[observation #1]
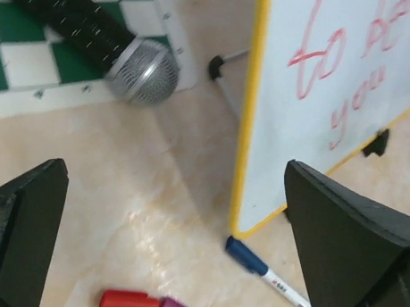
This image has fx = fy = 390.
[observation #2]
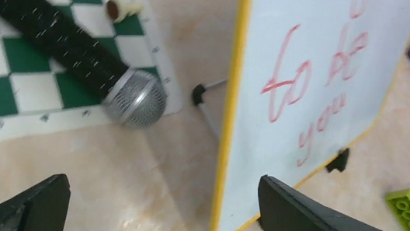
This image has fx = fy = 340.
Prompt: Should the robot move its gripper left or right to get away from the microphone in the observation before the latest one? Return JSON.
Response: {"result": "right"}

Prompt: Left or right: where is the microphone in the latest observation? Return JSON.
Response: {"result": "left"}

